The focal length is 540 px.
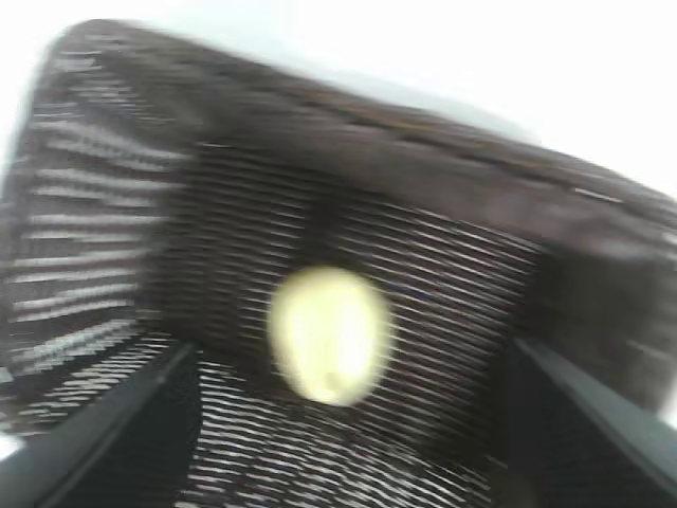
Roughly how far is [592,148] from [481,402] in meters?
0.136

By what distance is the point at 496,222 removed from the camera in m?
0.273

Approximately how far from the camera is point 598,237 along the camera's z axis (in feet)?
0.841

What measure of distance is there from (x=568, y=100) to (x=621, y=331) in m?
0.115

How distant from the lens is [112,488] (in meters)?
0.082

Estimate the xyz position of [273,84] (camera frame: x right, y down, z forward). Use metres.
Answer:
(-0.033, -0.075, 0.258)

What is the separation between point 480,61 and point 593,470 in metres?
0.247

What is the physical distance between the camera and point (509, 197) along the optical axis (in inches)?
10.63

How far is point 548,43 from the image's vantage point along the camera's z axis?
27.9 centimetres

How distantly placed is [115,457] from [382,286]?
0.218 metres

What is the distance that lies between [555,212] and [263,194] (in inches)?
5.90

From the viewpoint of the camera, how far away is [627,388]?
0.817 feet

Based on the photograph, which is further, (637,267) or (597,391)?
(637,267)

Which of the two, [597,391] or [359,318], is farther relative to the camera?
[359,318]

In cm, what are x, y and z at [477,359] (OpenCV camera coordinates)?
(6.8, 5.8, 27.2)

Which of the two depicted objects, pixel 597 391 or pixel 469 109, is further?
pixel 469 109

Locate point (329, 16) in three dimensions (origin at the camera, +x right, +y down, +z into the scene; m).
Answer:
(-0.007, -0.134, 0.323)

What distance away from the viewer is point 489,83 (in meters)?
0.288

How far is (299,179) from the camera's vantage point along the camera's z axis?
29.8 centimetres

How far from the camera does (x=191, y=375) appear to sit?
0.383ft

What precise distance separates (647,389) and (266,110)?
0.220 m
